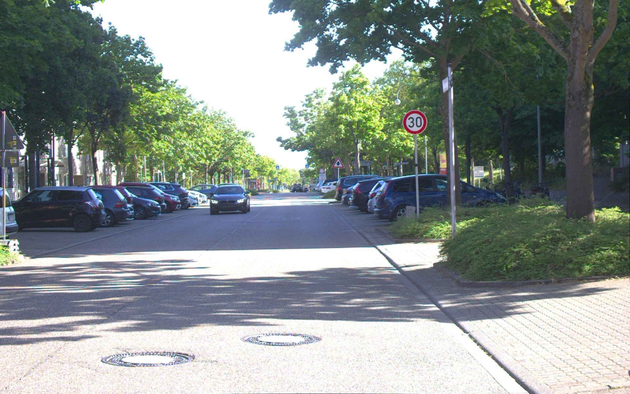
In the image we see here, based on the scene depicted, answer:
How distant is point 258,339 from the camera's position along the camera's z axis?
36.2ft

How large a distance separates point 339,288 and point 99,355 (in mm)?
6830

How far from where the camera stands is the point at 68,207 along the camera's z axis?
3677 centimetres

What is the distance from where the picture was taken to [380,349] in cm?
1048

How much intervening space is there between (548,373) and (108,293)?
832 centimetres

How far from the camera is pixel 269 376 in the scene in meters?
9.09

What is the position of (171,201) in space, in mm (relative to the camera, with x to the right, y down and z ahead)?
(-6555, 403, 52167)

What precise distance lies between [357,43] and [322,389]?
2599 centimetres

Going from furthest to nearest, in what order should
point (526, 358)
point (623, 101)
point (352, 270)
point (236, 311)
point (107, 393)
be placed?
point (623, 101)
point (352, 270)
point (236, 311)
point (526, 358)
point (107, 393)

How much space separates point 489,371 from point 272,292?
6.77 m

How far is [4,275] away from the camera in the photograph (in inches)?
771

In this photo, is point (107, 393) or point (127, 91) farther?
point (127, 91)

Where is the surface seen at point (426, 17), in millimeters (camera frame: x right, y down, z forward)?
(3114, -4778, 30911)

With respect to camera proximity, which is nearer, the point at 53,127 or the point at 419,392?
the point at 419,392

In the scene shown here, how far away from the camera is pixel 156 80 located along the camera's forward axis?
2663 inches

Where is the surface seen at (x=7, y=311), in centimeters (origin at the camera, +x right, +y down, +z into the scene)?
(-369, 142, 1356)

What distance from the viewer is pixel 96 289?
16.4 meters

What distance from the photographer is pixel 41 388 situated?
331 inches

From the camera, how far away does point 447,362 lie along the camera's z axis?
384 inches

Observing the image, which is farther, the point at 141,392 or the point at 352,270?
the point at 352,270

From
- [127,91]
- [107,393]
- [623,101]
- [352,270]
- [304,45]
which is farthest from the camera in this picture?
[127,91]

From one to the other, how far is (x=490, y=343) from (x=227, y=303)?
14.7ft

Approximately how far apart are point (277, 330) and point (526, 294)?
4195 millimetres
